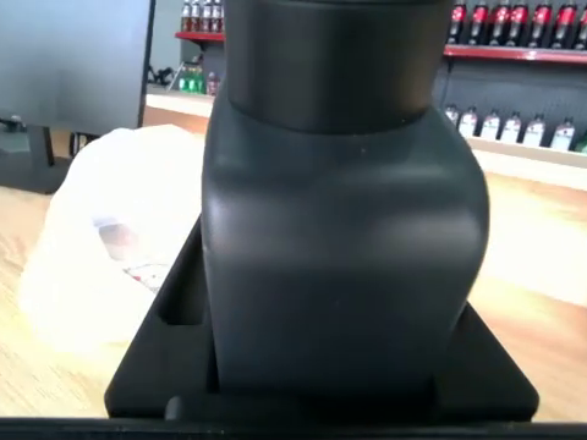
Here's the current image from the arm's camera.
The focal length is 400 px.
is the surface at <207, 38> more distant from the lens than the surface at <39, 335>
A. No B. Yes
B.
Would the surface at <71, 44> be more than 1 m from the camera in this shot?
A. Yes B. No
B.
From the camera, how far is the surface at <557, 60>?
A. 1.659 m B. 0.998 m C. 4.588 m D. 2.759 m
A.
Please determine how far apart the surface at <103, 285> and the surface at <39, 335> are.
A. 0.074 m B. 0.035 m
A.
